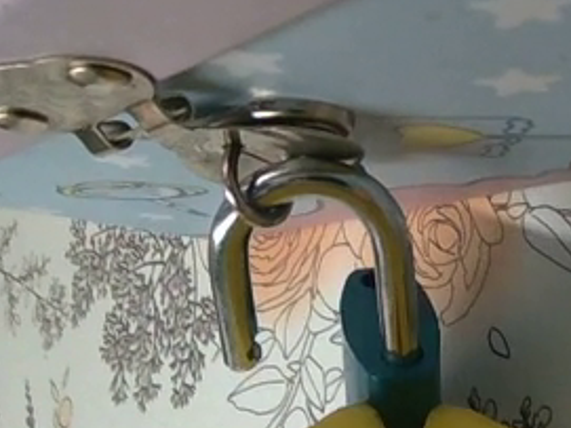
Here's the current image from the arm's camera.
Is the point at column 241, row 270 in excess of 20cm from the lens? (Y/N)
N

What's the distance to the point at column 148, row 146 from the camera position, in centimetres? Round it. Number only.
9

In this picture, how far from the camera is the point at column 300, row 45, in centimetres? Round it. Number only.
7

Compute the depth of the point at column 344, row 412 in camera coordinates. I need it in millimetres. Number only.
91

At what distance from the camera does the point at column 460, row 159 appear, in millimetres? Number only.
97

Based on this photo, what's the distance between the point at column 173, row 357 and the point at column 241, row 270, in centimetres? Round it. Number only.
8

